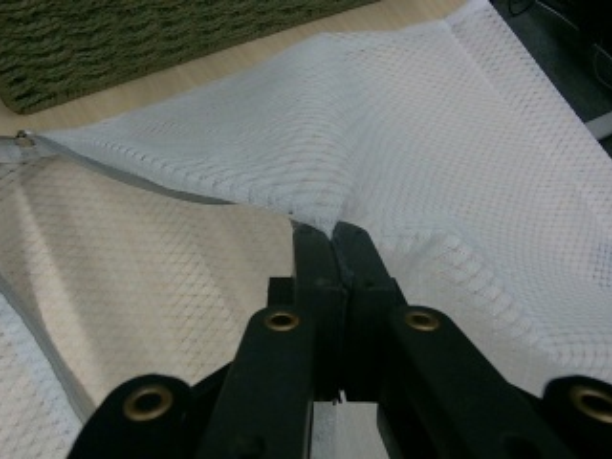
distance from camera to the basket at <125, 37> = 25.1 cm.
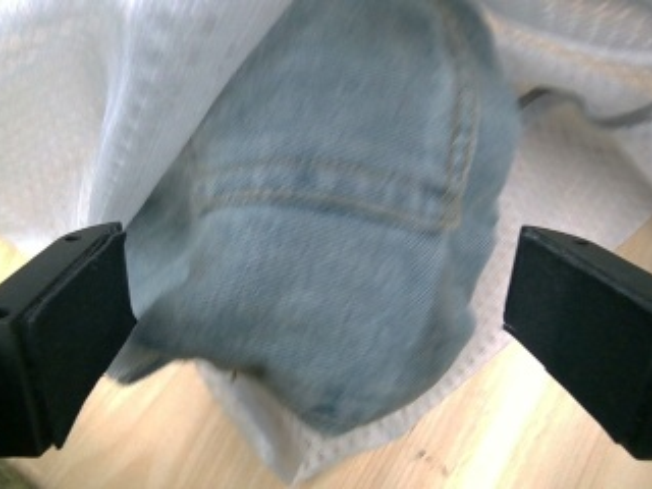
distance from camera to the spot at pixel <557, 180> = 23.0 cm.
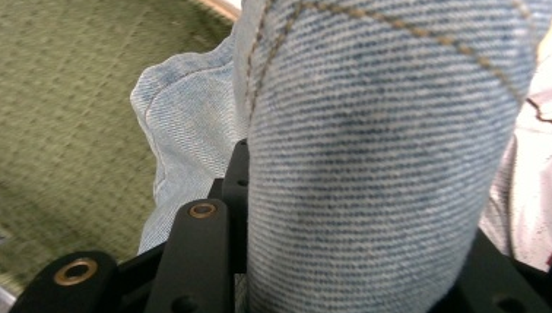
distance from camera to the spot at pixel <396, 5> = 4.6 cm.
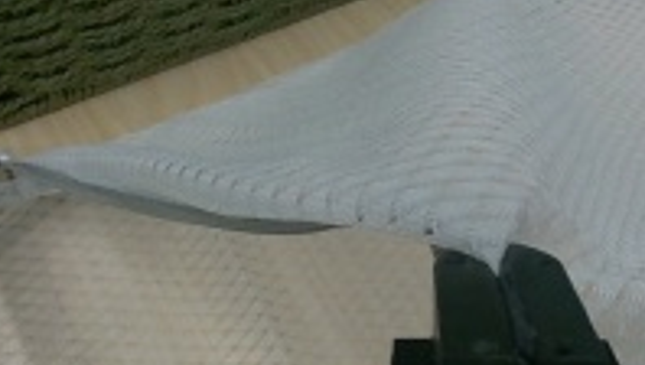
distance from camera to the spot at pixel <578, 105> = 30.8 cm.
